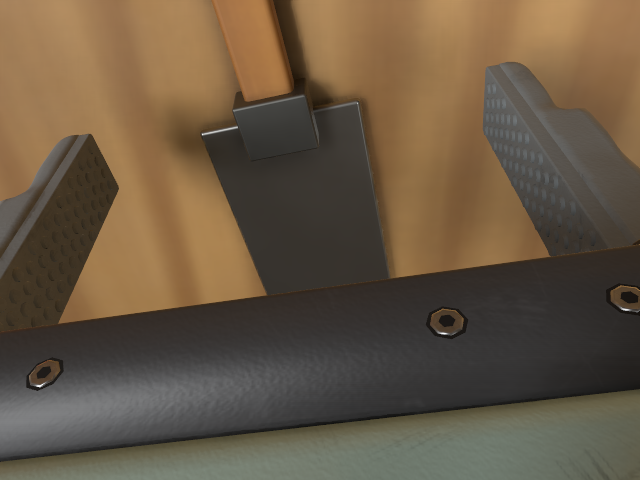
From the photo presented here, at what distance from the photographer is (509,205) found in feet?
0.669

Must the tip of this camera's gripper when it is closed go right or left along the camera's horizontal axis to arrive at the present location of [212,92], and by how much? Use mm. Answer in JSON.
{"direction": "left", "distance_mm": 26}

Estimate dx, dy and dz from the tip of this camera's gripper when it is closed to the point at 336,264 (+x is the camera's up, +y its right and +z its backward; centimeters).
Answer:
(-4.2, 1.6, -6.8)

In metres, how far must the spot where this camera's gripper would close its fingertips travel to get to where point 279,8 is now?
0.038

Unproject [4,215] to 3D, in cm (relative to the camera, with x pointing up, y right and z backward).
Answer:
(0.6, -7.3, -11.9)

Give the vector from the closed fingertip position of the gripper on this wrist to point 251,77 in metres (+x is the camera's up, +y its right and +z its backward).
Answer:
(0.018, -0.012, -0.007)

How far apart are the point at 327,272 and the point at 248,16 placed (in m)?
0.110

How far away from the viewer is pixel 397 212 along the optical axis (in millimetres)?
205

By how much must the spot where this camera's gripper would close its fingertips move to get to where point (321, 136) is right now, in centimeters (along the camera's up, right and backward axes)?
(0.4, 0.9, -2.8)

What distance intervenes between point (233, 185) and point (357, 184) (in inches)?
1.80

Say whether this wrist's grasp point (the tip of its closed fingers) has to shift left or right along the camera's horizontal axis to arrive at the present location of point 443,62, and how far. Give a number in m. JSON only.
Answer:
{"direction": "right", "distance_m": 0.049}

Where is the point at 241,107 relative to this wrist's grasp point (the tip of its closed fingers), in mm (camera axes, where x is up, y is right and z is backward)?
(10, -15, -11)

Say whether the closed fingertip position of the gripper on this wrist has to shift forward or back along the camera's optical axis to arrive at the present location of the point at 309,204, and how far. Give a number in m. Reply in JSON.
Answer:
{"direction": "forward", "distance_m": 0.047}

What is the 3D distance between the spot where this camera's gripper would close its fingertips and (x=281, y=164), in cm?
3.5

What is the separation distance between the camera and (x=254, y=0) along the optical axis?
0.142 metres

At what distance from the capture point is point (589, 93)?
173 millimetres

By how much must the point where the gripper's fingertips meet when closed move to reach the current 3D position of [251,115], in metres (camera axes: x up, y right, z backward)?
(0.007, -0.013, -0.012)

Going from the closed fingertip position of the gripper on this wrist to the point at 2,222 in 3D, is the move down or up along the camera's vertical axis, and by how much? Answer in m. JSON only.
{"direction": "down", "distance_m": 0.028}

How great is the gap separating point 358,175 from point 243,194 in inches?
1.71

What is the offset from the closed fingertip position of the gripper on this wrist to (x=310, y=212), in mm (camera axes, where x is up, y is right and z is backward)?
(-21, 5, -49)
